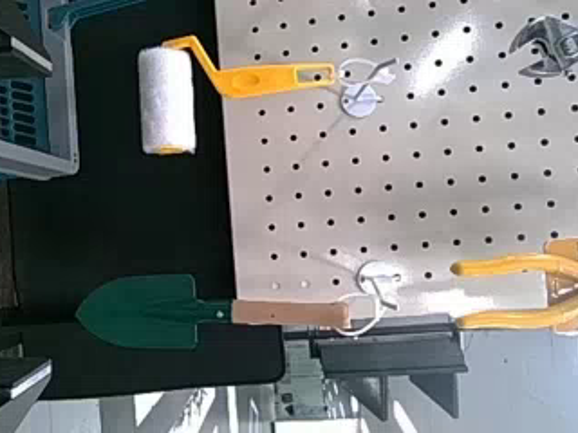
Query: To protect a centred gripper from the white paint roller, on which side should a bumper pad go, left or right?
Result: Left.
Query: Drawing a vertical divider line midway between the white paint roller and the wooden handle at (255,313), which side of it is the wooden handle on, right or left?
Result: Right.
Query: If the photo were a map with north at the top, would the white paint roller be north of the wooden handle?
Result: Yes.
Query: Cropping slivers off the image's upper edge, which object is lost sooner, the white paint roller or the wooden handle?
Result: The white paint roller.
